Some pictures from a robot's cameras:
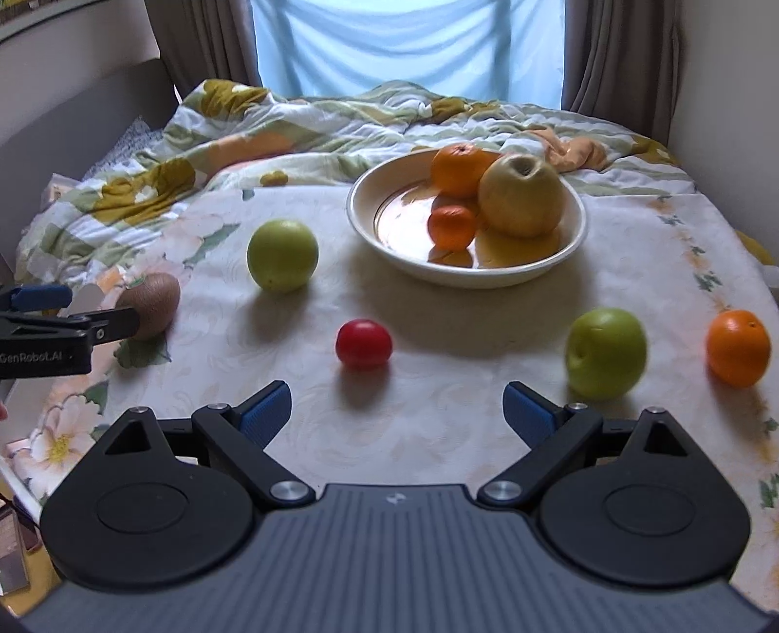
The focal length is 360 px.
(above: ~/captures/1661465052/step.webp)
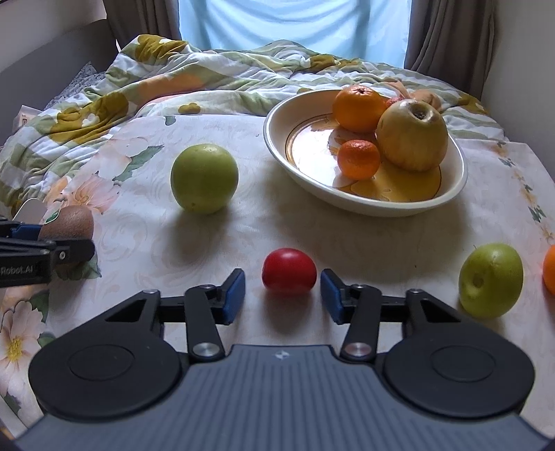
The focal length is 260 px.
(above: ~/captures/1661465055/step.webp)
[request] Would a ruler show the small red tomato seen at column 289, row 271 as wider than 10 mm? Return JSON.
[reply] {"value": true}
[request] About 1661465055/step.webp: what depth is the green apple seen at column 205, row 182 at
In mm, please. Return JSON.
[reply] {"value_mm": 176}
